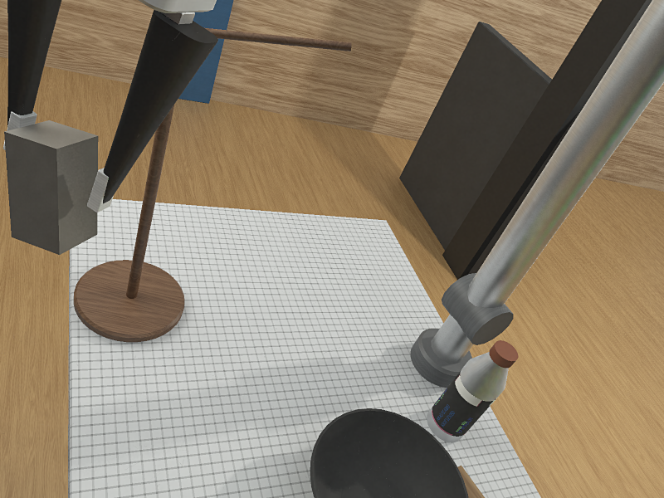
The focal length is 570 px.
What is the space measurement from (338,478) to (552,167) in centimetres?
41.1

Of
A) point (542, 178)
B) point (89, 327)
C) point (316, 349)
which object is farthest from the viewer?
point (316, 349)

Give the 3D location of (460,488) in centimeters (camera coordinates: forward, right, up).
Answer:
(63.0, 14.1, -26.3)

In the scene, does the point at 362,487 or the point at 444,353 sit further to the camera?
the point at 444,353

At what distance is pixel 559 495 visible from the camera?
1806 millimetres

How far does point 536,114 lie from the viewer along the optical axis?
83.61 inches

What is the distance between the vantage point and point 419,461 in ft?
2.183

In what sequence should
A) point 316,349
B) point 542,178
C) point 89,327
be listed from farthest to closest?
point 316,349 → point 89,327 → point 542,178

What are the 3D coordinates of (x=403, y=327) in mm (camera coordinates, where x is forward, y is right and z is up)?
(868, 109, -119)

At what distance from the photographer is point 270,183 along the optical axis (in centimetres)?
255.4

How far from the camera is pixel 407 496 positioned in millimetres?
649

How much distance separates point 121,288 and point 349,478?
0.360 m

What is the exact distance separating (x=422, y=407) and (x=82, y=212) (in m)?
0.548

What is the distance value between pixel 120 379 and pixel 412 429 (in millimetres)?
339

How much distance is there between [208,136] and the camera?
104.84 inches

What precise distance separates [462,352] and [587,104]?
1.181 ft

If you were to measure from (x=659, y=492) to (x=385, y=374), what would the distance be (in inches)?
67.47

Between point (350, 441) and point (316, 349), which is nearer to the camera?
point (350, 441)

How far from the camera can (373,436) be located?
0.670 meters

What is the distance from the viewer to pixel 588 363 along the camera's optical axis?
236.8cm

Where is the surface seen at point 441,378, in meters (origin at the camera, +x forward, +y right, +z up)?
(0.787, 0.150, -0.178)

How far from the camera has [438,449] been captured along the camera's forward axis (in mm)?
659
